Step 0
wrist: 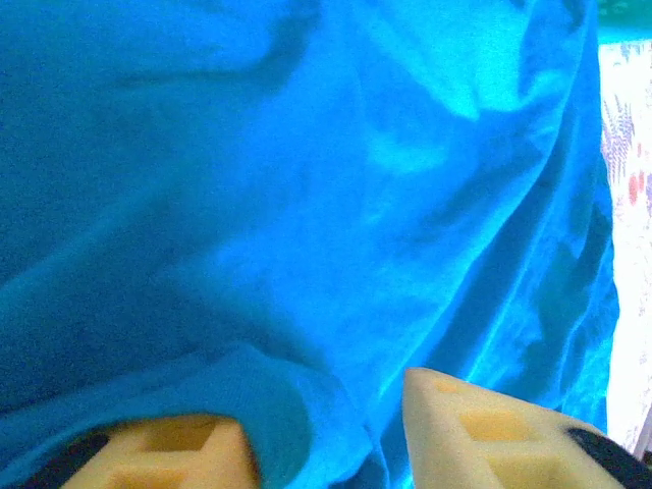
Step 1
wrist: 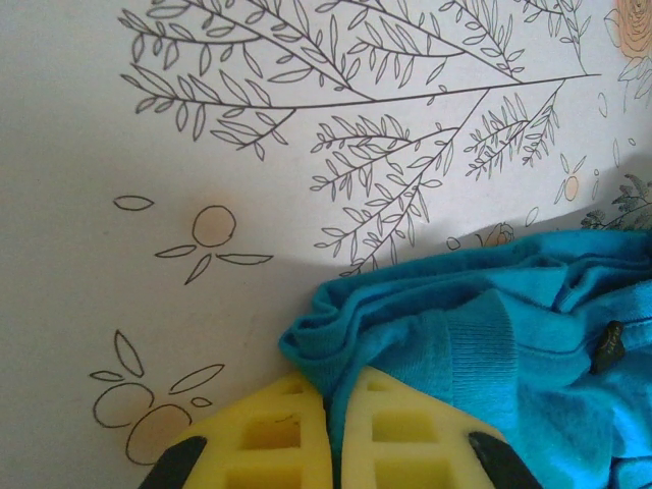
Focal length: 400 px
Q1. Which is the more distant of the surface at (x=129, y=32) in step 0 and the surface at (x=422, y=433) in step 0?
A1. The surface at (x=129, y=32) in step 0 is farther.

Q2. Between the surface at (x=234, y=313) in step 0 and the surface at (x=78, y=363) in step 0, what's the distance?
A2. Approximately 4 cm.

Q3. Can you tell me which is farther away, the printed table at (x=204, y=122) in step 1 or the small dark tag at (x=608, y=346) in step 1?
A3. The small dark tag is the farther one.

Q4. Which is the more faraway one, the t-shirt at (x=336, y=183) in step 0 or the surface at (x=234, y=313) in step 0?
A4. The t-shirt at (x=336, y=183) in step 0, I'd say.

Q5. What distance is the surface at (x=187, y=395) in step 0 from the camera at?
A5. I'd say 8 cm.

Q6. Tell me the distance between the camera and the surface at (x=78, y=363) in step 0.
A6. Approximately 10 cm.

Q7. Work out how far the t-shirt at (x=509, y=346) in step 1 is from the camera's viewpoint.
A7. The depth is 9 cm.

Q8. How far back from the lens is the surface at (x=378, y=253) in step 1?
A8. It's 10 cm away.

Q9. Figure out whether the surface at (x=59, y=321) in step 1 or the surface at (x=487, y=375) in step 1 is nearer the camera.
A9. Looks like the surface at (x=59, y=321) in step 1.

